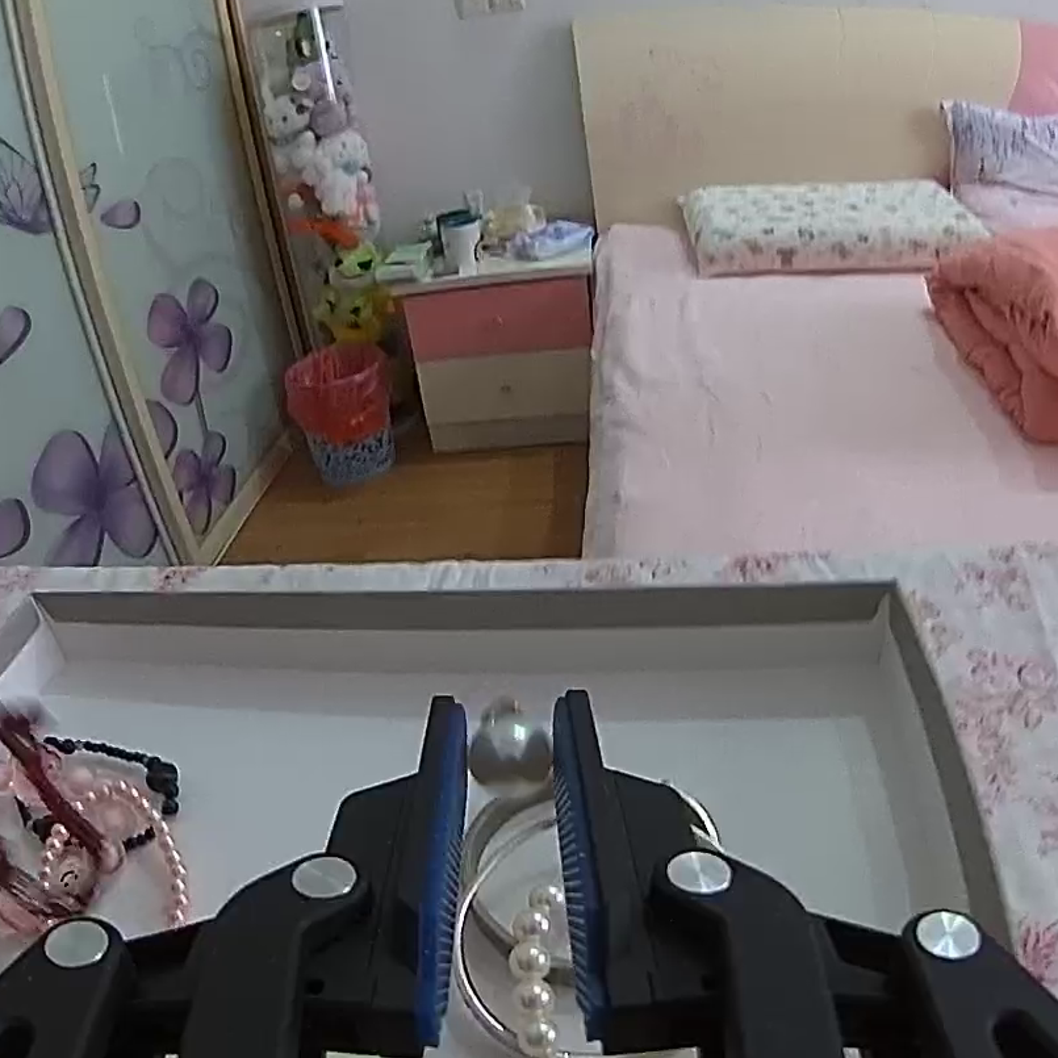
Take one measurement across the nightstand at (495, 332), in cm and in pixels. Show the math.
Physical size ≈ 46.2 cm
Edges: (489, 257), (505, 446)
Size in pixels = √((505 − 489)² + (446 − 257)²) = 190 px
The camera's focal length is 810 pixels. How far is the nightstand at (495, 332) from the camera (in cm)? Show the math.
Distance from the camera = focal length × physical size ÷ size in pixels = 810 × 46.2 ÷ 190 = 197.0 cm
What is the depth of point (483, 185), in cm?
201.2
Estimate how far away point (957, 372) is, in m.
1.088
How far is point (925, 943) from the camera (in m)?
0.060
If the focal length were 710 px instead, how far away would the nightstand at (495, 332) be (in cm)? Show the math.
Distance from the camera = focal length × physical size ÷ size in pixels = 710 × 46.2 ÷ 190 = 172.6 cm
